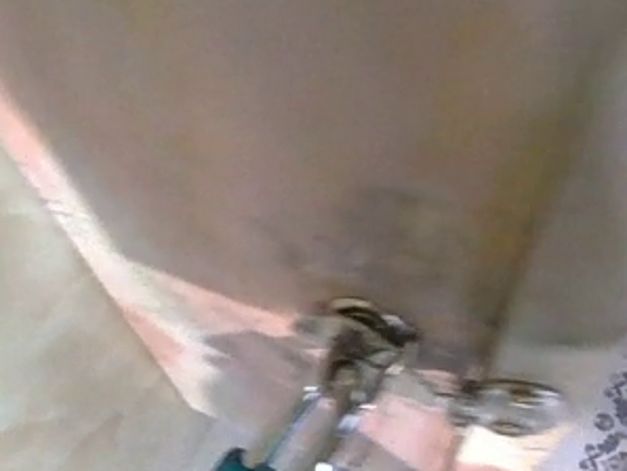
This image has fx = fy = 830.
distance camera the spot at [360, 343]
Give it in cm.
I'd estimate 11.1 cm.
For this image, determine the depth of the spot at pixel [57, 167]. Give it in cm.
The camera is 11.6 cm from the spot at pixel [57, 167].
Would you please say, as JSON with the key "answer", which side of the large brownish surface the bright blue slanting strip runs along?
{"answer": "The slanting strip runs along the left side, but it is pale pink, not bright blue."}
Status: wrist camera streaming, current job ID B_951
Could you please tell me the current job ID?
B_951
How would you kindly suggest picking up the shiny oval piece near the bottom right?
Gently, by its rim.
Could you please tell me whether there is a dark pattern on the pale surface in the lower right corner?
Yes, there is a dark pattern on the pale surface there.
